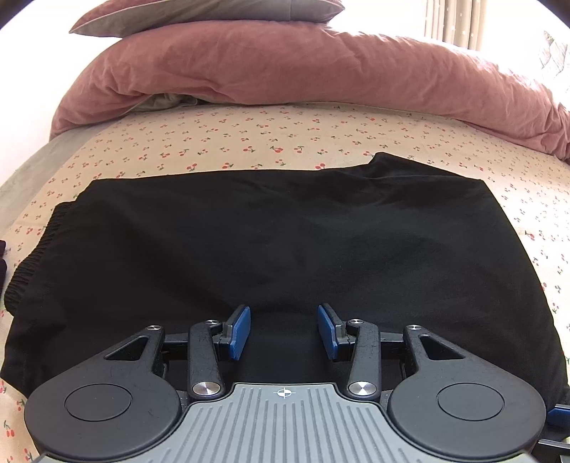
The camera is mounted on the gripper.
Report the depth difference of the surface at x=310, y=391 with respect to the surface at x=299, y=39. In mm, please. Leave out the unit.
-311
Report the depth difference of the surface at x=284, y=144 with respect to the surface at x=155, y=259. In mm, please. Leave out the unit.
172
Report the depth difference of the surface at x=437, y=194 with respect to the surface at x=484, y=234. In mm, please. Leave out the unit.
37
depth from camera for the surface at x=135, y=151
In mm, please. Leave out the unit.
349
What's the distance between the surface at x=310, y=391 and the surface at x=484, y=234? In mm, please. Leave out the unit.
244
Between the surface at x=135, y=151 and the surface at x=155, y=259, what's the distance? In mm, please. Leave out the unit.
279
